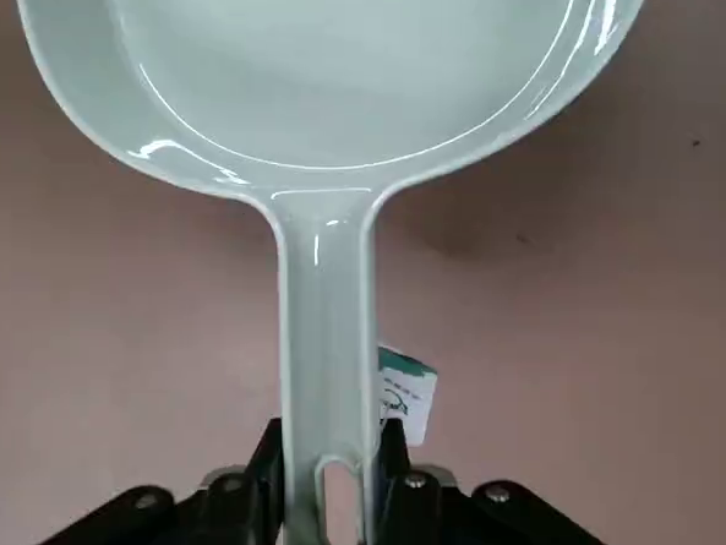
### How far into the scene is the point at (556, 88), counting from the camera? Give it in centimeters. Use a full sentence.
The point at (556, 88) is at a depth of 15.1 centimeters.

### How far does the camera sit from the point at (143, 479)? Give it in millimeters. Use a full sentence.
The point at (143, 479) is at a depth of 337 millimeters.

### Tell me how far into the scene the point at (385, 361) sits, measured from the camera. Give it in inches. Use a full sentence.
The point at (385, 361) is at a depth of 9.0 inches.

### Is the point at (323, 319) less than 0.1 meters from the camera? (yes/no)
no

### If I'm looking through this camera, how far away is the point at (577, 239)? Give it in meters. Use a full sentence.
The camera is separated from the point at (577, 239) by 0.262 meters.

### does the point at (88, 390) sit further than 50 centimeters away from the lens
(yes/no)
no

